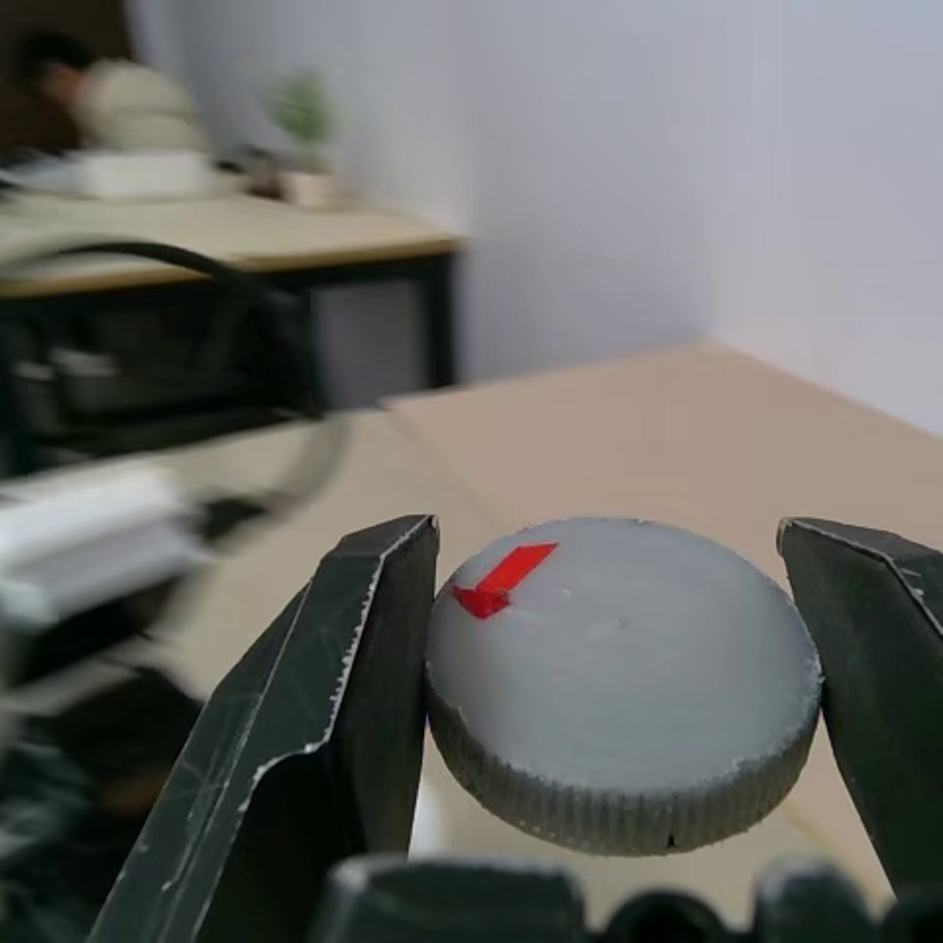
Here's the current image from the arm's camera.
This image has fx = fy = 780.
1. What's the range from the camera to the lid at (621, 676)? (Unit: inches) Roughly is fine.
approximately 3 in
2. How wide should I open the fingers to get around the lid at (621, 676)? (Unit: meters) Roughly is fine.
approximately 0.04 m
